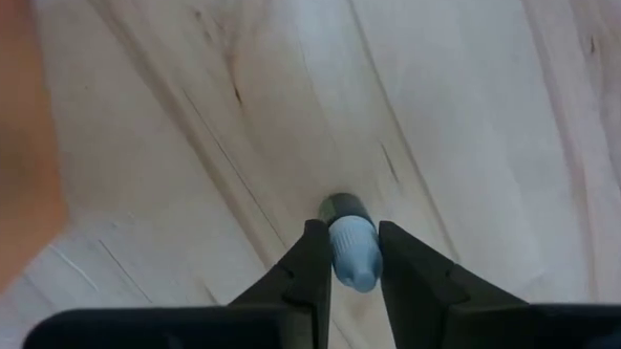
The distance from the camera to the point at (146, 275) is 13.4 centimetres.
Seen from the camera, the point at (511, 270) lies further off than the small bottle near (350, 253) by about 5.8 centimetres.
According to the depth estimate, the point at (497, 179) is 14.0 centimetres from the camera.
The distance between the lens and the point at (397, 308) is 8.3 centimetres.
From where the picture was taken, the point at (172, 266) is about 13.5 centimetres away.
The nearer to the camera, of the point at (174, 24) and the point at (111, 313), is the point at (111, 313).
